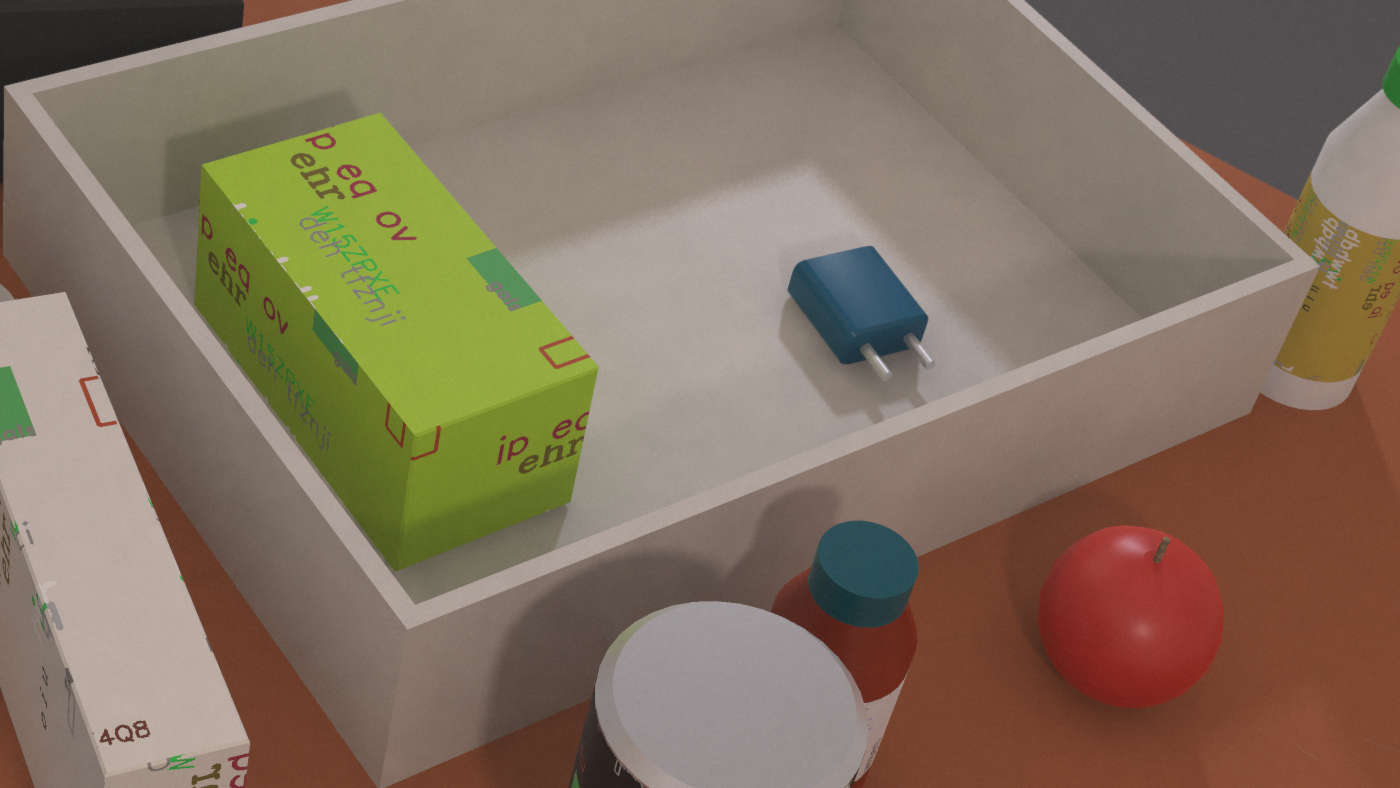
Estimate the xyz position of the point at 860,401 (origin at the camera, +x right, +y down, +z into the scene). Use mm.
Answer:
(58, 3, 936)

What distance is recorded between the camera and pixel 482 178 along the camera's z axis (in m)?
0.98

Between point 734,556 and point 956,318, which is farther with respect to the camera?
point 956,318

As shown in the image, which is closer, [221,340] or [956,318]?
[221,340]

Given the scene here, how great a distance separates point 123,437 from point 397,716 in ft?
0.37

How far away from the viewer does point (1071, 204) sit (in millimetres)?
1014

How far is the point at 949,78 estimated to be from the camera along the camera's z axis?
1051 millimetres

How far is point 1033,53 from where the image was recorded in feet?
3.30

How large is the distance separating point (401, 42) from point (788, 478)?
10.02 inches

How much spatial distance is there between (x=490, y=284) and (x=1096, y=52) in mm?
1903

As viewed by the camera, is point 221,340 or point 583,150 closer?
point 221,340

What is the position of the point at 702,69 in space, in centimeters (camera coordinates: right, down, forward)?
(0.1, -13.3, 106.0)

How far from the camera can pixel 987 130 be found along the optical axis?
1041 millimetres

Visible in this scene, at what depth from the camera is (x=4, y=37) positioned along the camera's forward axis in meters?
0.89

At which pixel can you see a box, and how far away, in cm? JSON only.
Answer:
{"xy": [391, 338], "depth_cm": 82.0}

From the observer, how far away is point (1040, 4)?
2.70 m

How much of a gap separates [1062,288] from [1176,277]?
4.7cm

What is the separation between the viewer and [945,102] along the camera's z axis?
105.7 centimetres
